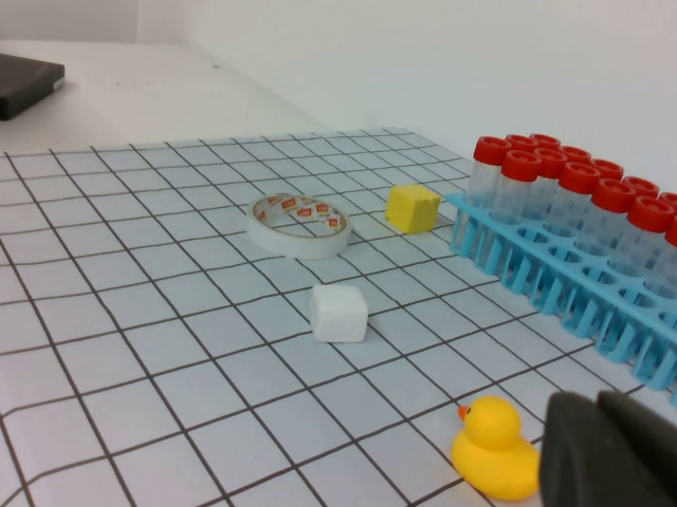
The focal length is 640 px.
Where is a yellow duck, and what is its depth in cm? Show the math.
Position in the image: (496, 449)
Edges: (457, 469), (523, 438)
Apparent size = √((523 - 457)² + (469 - 438)²) = 73 px
Actual size ≈ 3.8 cm
Depth = focal length · actual size / apparent size = 640 · 3.8 / 73 = 33.3 cm
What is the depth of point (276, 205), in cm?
60.0
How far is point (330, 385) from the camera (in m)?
0.392
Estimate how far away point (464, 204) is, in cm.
54.5
